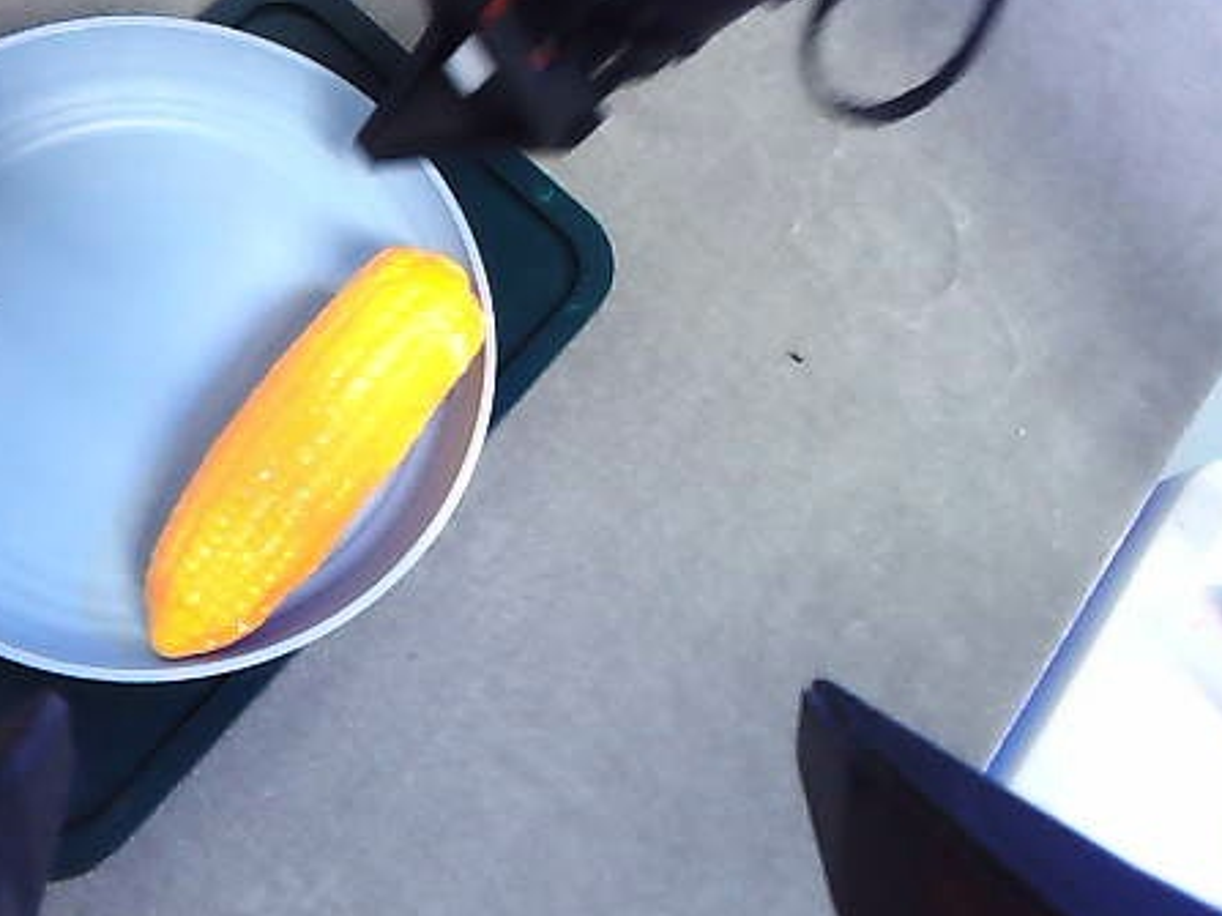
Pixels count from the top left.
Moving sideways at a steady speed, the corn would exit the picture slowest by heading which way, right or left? Right.
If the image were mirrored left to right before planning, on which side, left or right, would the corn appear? Right.
